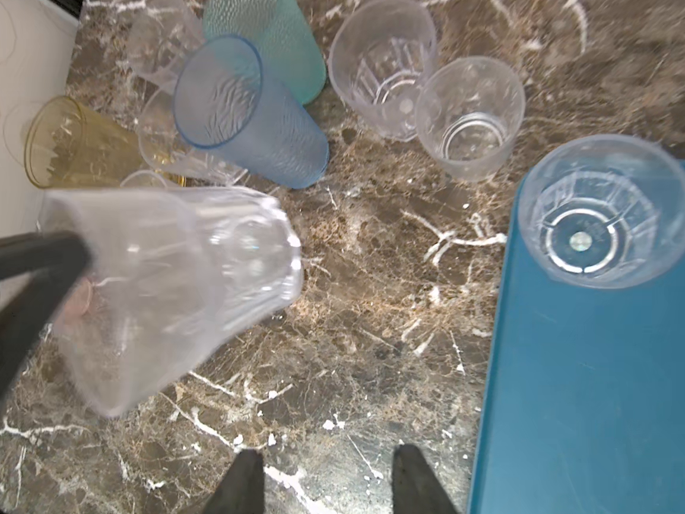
Tell me the distance from the viewpoint to the teal tumbler @ (275, 27).
(1) 0.324 meters (2) 0.124 meters (3) 0.201 meters
-> 1
Tell me the up/down offset of the teal tumbler @ (275, 27) relative to the end effector's line of sight in the wrist image.
(1) 0.088 meters down (2) 0.088 meters up
-> 2
For alignment with the teal tumbler @ (275, 27), would you move the gripper left or right?
(1) left (2) right
-> 1
